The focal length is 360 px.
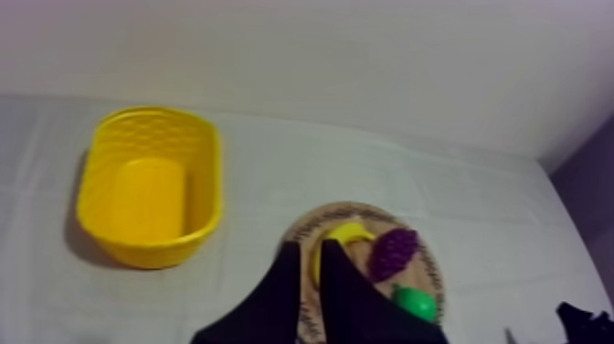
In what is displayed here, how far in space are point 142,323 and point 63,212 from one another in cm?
21.6

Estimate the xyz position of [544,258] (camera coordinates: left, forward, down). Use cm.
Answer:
(-69.4, 84.1, 24.4)

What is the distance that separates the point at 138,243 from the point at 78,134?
31.8cm

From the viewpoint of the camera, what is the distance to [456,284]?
0.662 meters

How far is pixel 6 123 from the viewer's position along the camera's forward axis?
0.489 meters

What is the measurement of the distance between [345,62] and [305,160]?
0.216m

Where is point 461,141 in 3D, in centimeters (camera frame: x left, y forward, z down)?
(-46.2, 98.0, -10.0)

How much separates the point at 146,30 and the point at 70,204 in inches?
12.60

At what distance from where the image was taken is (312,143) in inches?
30.15

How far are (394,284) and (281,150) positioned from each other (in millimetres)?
343

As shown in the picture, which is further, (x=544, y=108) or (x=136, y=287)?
(x=544, y=108)

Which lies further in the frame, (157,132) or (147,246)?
(157,132)

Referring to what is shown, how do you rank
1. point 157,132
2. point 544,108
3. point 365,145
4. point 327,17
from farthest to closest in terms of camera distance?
point 544,108, point 365,145, point 327,17, point 157,132

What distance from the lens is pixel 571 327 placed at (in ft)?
1.539

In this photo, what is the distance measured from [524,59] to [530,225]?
1.624 ft

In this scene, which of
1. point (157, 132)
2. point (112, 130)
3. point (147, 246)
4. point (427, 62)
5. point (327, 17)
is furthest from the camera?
point (427, 62)

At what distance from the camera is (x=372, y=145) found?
84.3 cm

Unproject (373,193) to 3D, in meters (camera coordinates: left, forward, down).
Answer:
(-0.140, 0.738, 0.039)

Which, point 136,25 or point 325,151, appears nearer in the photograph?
point 136,25

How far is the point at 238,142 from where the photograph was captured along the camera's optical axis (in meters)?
0.688

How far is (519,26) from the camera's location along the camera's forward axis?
666 mm

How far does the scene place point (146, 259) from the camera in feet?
1.353

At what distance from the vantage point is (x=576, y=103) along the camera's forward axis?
37.22 inches
